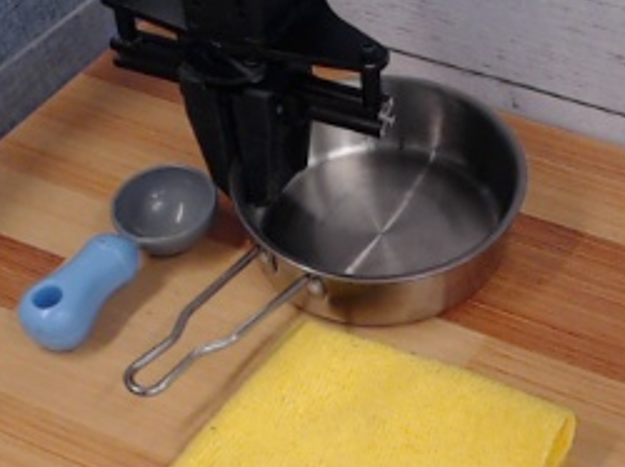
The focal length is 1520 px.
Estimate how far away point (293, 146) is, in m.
0.530
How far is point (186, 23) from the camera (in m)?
0.483
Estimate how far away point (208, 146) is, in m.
0.515
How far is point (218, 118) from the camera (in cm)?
50.9
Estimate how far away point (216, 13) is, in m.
0.474
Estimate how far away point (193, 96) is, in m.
0.500
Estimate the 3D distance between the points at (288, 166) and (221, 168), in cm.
2.4
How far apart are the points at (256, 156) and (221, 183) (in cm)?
2.5
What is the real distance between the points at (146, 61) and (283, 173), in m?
0.059
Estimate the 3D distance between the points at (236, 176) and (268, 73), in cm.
5.3
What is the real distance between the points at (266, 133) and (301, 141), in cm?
3.2
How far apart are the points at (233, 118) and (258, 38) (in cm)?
4.8
